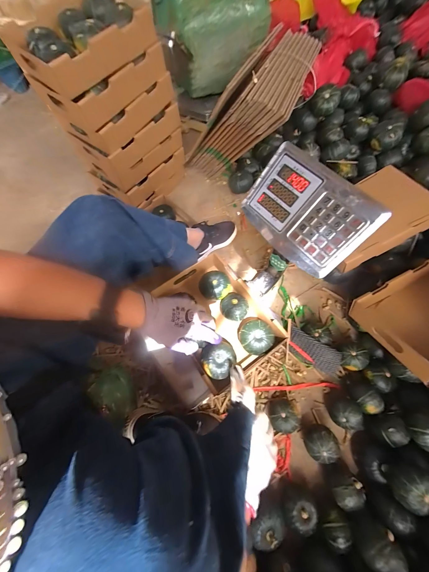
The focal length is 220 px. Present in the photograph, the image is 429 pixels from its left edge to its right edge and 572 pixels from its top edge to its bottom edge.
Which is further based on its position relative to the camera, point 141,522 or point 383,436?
point 383,436

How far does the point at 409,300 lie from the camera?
609mm

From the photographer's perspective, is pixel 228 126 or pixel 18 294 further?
pixel 228 126

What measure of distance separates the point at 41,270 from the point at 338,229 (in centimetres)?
46.1

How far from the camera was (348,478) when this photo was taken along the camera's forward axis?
48.2 centimetres

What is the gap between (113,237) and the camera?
0.40 m

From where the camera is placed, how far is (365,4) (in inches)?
46.08

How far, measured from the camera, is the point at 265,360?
0.63m

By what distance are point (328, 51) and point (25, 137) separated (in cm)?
147.5

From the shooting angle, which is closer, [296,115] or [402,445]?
[402,445]

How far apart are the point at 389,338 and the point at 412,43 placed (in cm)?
141.8

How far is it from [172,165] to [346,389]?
943 millimetres

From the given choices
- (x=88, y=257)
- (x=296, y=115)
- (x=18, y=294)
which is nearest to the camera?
(x=18, y=294)

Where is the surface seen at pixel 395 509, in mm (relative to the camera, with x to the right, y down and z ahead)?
(372, 461, 449)

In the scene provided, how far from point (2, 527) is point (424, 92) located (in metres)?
1.44

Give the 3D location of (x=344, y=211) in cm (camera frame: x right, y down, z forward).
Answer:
(22.8, -13.2, 38.3)

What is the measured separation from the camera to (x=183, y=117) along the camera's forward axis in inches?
40.09

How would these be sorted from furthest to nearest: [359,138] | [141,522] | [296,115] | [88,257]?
1. [296,115]
2. [359,138]
3. [88,257]
4. [141,522]

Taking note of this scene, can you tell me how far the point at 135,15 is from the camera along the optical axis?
52.9 centimetres

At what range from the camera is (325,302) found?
709 millimetres

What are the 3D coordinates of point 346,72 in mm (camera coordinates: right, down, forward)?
(599, -969, 989)

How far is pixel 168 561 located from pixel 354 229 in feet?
1.49

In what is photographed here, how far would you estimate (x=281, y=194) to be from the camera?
1.470 feet
